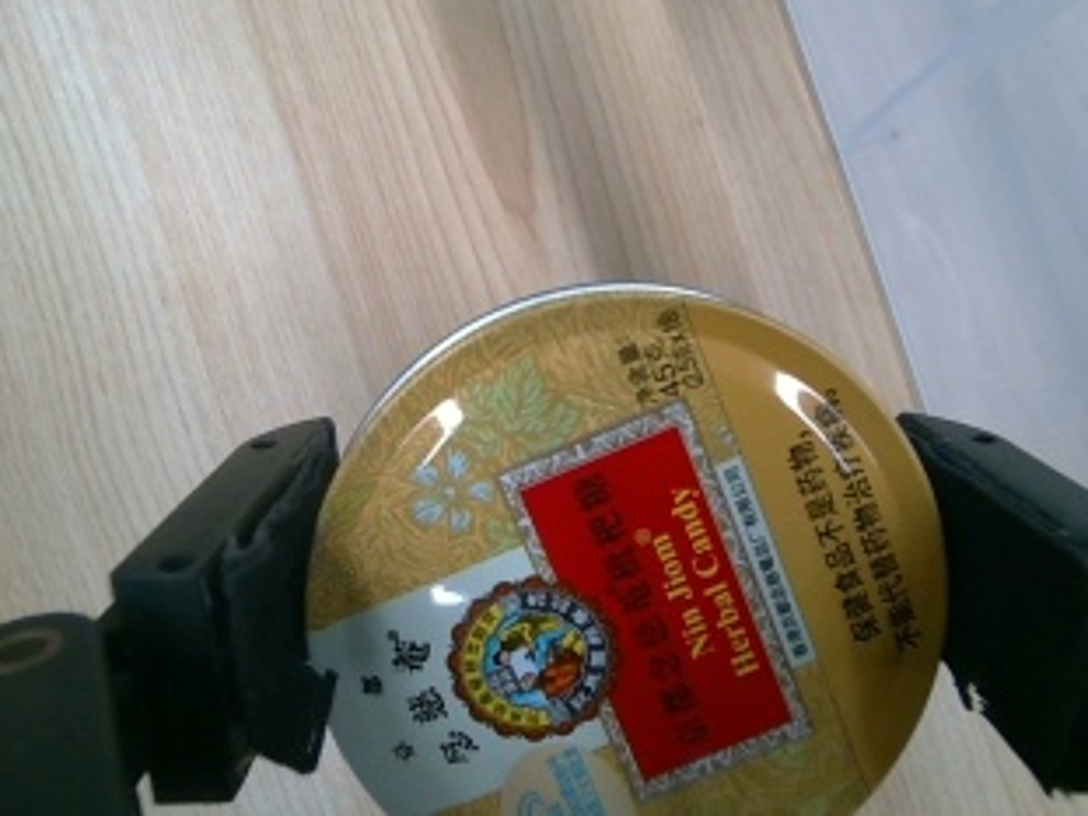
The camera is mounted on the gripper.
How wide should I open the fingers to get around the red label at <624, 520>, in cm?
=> 1.3 cm
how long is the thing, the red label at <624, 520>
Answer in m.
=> 0.031 m
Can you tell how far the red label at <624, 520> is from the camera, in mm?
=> 71 mm
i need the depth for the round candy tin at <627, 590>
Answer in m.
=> 0.072 m
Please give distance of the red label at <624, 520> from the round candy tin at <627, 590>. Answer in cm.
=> 0.7 cm
